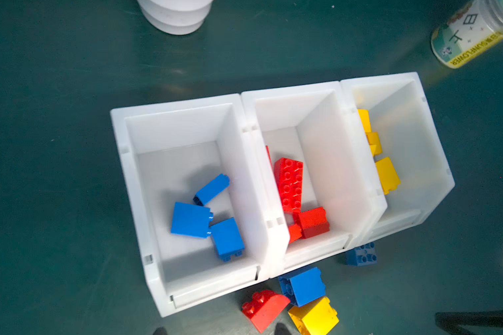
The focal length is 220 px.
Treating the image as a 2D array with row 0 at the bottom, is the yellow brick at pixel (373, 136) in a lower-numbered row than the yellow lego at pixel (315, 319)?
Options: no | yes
no
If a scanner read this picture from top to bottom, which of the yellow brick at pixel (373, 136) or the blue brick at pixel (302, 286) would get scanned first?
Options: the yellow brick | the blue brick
the yellow brick
